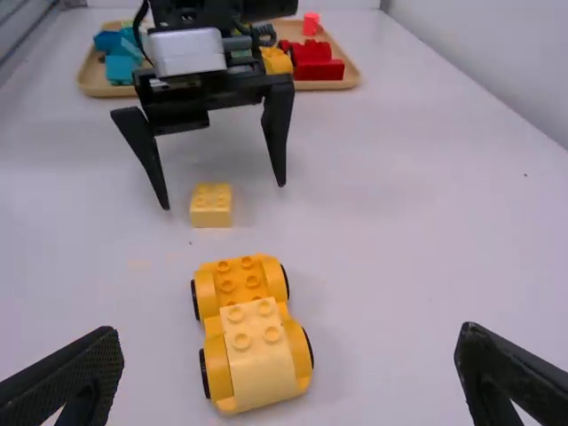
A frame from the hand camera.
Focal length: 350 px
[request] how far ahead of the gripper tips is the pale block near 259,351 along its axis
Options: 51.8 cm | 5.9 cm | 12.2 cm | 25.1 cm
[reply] 5.9 cm
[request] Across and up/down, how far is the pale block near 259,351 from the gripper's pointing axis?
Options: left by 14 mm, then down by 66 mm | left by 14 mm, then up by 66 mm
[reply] left by 14 mm, then down by 66 mm
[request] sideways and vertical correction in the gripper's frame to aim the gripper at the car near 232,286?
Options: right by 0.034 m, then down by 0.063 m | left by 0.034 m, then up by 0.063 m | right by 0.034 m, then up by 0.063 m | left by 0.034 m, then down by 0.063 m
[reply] left by 0.034 m, then down by 0.063 m
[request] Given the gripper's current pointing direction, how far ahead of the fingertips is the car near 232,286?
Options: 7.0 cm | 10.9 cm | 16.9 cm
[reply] 10.9 cm
